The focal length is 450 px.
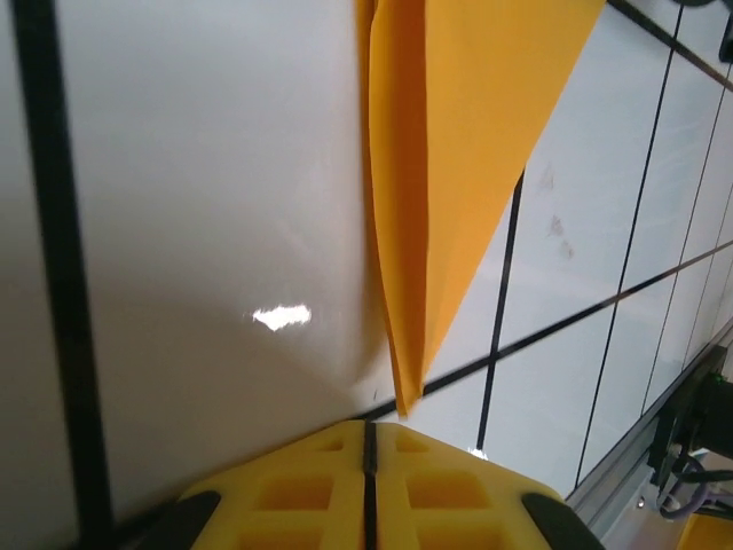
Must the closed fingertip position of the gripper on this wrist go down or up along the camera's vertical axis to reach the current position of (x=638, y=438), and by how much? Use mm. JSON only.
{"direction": "down", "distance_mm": 74}

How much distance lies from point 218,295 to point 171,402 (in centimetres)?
1.7

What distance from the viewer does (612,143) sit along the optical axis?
15.1 cm

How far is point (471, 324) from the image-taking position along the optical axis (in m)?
0.117

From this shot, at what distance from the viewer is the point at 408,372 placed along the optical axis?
0.092m

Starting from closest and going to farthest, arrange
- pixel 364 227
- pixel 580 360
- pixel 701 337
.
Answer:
pixel 364 227 < pixel 580 360 < pixel 701 337

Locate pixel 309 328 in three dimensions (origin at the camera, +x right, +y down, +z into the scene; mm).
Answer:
(-10, 9, 80)

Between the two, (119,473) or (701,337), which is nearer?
(119,473)

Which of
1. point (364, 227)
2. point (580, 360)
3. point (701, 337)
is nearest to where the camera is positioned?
point (364, 227)

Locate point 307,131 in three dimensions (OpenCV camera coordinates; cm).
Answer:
(-0.9, -2.3, 7.0)

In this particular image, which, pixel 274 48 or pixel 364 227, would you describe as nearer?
pixel 274 48

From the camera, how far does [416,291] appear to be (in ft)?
0.294

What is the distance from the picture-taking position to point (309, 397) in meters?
0.084

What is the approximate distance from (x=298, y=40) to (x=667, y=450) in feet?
1.319

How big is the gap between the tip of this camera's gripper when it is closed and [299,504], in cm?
2.4

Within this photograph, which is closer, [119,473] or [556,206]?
[119,473]

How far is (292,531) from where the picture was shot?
0.059 metres

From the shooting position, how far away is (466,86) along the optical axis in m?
0.091

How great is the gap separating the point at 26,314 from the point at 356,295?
5.1 cm

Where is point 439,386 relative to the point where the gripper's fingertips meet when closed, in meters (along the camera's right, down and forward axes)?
(0.017, -0.007, 0.020)

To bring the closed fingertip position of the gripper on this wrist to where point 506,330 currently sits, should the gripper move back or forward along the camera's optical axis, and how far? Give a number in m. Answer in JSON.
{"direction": "forward", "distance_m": 0.037}

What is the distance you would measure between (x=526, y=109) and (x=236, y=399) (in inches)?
3.61

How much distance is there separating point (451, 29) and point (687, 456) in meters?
0.427

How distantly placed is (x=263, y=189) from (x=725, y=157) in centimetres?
32.2

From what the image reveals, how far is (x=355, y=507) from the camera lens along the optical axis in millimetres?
62

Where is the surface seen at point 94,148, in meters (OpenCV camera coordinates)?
(-0.031, -0.015, 0.051)

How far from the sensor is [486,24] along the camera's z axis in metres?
0.090
